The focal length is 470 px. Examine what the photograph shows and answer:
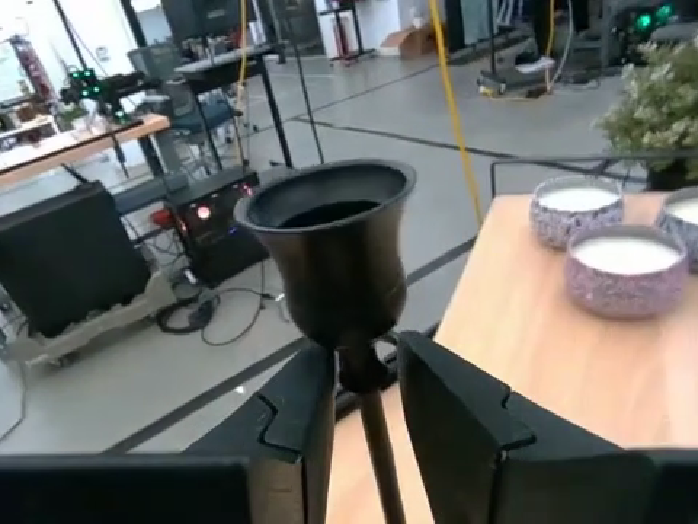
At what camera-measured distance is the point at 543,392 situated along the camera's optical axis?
9.79 inches

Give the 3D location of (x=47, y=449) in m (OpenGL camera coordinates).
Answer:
(-1.155, -0.716, -1.706)

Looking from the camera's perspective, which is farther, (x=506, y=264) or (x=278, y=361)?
(x=278, y=361)

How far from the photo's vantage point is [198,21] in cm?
282.5

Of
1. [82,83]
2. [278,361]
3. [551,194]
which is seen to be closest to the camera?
[551,194]

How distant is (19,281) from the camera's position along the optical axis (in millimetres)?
2019

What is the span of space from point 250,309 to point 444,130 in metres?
2.275

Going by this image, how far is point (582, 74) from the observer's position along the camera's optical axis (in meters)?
4.279

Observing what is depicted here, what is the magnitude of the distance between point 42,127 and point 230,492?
2.928 meters

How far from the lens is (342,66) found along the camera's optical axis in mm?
6039

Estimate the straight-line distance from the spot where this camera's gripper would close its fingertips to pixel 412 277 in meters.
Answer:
2.108

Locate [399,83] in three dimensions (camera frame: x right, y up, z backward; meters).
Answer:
(0.539, 1.943, -5.196)

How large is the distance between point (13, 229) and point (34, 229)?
7.7 cm

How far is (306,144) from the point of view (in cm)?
402.2

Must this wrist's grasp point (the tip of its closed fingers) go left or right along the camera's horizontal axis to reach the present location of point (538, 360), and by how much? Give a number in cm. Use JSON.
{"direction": "right", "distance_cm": 10.3}

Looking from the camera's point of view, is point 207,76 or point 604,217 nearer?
point 604,217

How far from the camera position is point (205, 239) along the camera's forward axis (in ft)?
8.137

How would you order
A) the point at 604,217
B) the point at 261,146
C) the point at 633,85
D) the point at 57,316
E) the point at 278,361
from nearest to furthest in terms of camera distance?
1. the point at 604,217
2. the point at 633,85
3. the point at 278,361
4. the point at 57,316
5. the point at 261,146

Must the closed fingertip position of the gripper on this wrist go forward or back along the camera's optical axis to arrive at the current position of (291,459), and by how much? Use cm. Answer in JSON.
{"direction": "back", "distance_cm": 5.4}

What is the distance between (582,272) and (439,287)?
1.824 metres

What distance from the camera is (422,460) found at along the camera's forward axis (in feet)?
0.291

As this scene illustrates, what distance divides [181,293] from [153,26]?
2.487 m

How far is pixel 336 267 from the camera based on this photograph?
0.281 ft

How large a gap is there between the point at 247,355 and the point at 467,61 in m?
4.665

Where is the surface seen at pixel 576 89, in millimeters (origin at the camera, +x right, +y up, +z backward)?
(1885, 1432, -4036)

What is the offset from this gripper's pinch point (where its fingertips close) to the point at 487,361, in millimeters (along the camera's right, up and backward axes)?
(76, -37, -165)

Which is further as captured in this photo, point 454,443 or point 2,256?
point 2,256
